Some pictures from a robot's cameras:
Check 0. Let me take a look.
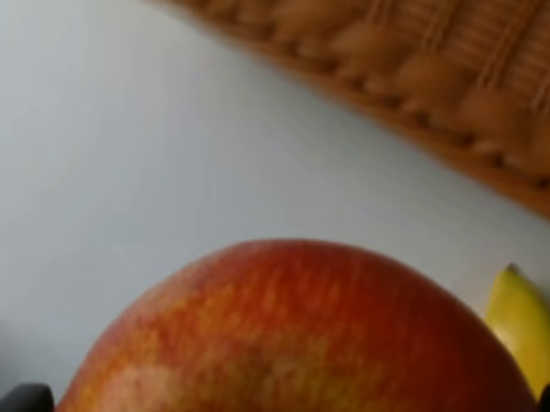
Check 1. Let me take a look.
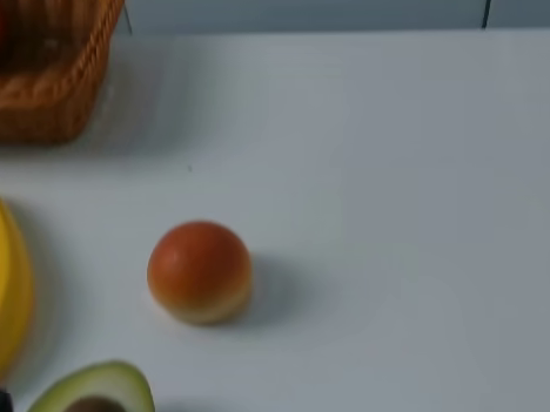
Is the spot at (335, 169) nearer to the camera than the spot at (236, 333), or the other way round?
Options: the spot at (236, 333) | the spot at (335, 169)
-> the spot at (236, 333)
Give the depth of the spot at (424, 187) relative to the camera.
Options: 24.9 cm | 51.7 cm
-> 51.7 cm
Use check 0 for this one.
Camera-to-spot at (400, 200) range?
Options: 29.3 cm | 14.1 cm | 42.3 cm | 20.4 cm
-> 29.3 cm
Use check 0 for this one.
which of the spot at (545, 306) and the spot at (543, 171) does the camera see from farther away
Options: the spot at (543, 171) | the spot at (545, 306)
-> the spot at (545, 306)
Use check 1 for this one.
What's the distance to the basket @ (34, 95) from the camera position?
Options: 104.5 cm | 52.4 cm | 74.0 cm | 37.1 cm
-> 52.4 cm
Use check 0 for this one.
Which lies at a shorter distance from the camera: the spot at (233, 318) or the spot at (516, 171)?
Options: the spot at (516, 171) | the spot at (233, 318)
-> the spot at (233, 318)
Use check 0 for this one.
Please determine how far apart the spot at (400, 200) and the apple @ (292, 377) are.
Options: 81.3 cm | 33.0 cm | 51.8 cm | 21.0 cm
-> 21.0 cm
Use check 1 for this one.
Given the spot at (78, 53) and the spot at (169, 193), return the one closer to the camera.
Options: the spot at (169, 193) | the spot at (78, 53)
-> the spot at (169, 193)
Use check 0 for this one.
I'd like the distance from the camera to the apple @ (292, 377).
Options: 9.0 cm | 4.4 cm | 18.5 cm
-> 9.0 cm
